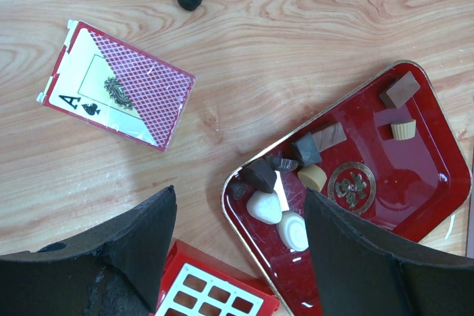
Would a 30 mm slot accommodate the playing card at 122,85 widthwise? No.
